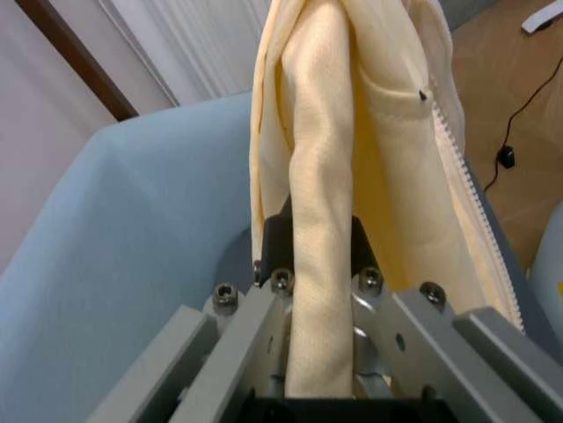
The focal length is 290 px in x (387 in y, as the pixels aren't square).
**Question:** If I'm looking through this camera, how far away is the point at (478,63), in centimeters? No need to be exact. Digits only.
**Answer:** 116

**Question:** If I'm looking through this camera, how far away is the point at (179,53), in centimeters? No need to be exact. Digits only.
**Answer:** 123

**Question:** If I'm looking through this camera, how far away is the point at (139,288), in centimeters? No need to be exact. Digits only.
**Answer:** 57

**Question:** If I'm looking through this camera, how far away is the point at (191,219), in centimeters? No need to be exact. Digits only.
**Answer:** 72

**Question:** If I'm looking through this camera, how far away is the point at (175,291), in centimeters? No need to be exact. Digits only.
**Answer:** 65

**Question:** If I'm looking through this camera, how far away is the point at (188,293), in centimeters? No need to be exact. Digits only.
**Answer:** 69

